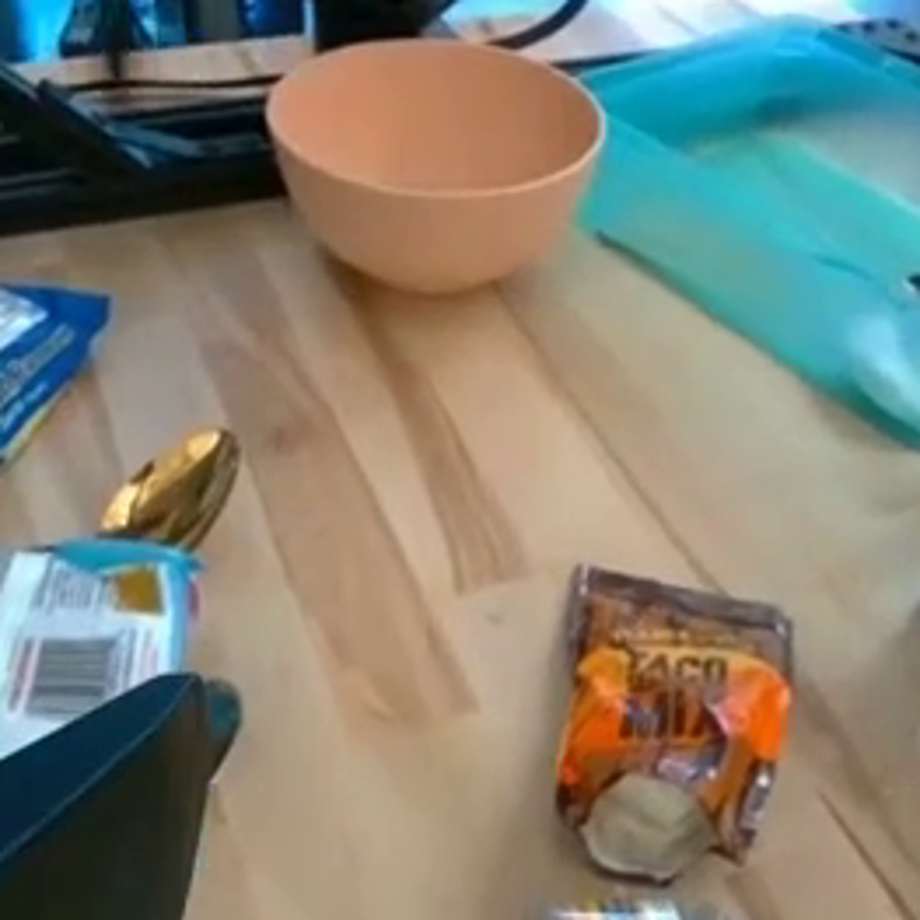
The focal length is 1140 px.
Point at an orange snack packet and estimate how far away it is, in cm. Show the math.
Location: (676, 718)
Edges: (568, 719), (781, 736)
Size in pixels = sqrt((781 - 568)**2 + (736 - 719)**2) = 214 px
Physical size ~ 6.5 cm
Depth = focal length * physical size / size in pixels = 1140 * 6.5 / 214 = 34.6 cm
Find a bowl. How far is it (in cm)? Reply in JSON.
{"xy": [435, 131], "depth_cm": 56.4}
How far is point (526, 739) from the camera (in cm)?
36.5
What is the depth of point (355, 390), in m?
0.481
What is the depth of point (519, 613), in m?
0.401
